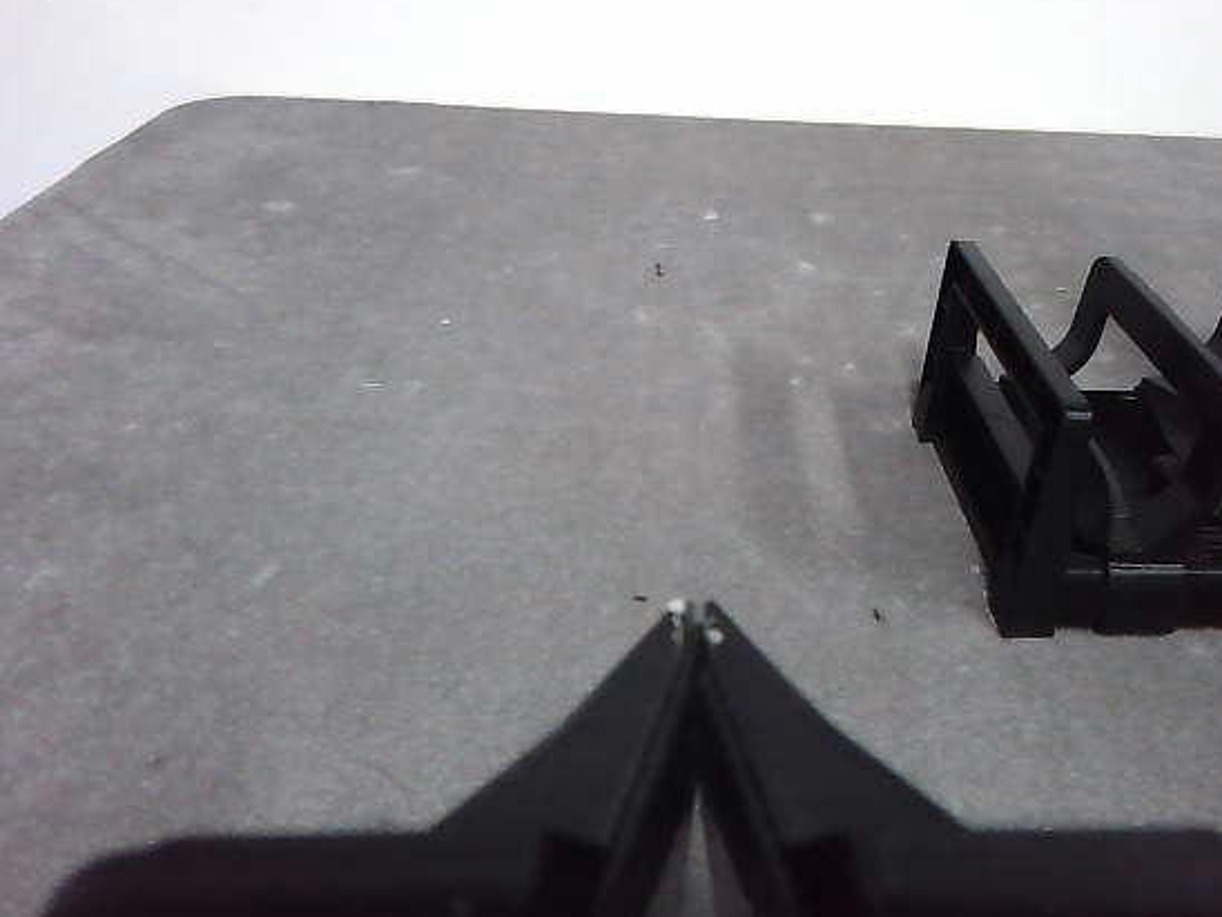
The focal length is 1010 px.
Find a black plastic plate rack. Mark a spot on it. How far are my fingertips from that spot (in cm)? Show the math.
Where the fingertips would meet: at (694, 636), depth ≈ 13.3 cm
Black plastic plate rack: at (1185, 498), depth ≈ 30.0 cm
Ahead = object depth − fingertip depth = 30.0 − 13.3 = 16.7 cm
Right of the fingertips ≈ 14.5 cm
Down from the fingertips ≈ -0.7 cm
Distance = √(ahead² + right² + down²) = √(16.7² + 14.5² + (-0.7)²) = 22.1 cm
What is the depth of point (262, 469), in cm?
35.4
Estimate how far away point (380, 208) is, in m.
0.56
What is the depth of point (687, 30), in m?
0.72
